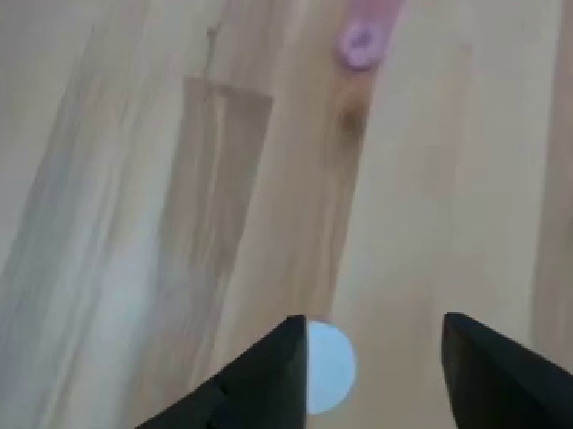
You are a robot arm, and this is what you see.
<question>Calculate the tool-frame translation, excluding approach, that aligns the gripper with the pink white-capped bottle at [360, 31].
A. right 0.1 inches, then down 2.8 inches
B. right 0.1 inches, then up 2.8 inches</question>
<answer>B</answer>
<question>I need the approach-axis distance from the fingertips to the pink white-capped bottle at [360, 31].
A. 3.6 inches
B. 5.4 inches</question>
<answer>B</answer>
